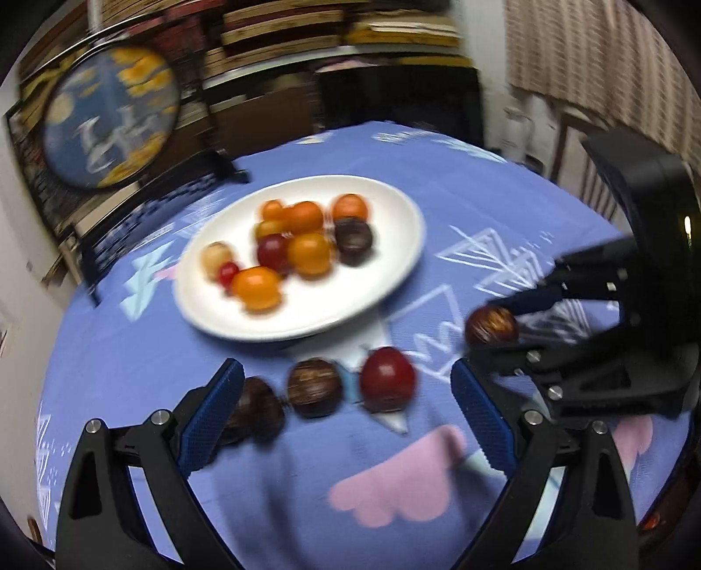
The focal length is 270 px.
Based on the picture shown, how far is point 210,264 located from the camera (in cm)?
24.3

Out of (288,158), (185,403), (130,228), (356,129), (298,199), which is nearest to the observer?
(185,403)

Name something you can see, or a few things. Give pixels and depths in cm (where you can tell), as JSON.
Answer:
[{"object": "black stand", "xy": [212, 109]}, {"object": "red fruit", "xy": [388, 379], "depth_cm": 14.3}, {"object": "dark brown patterned fruit", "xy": [490, 325], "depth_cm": 15.0}, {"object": "blue patterned cloth", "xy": [460, 197], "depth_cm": 31.9}, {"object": "white plate", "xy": [394, 272]}]

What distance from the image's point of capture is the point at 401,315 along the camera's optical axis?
0.208m

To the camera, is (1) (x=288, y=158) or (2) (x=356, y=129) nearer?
(1) (x=288, y=158)

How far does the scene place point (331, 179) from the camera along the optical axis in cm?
33.4

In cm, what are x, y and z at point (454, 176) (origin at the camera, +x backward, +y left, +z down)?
(-35.9, -16.1, -16.9)

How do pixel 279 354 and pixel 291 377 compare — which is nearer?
pixel 291 377

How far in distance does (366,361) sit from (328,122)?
46.74 inches

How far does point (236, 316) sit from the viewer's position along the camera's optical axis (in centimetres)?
21.9

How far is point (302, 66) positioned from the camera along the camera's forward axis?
0.956 m

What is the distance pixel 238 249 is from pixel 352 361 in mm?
195

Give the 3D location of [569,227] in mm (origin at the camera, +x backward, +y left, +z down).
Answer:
(-247, -279, -77)

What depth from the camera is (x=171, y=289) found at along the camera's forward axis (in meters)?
0.277

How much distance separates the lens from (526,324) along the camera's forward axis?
178 millimetres

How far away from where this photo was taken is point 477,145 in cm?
134.8

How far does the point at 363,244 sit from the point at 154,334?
0.238m

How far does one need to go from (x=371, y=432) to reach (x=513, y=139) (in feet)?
4.882
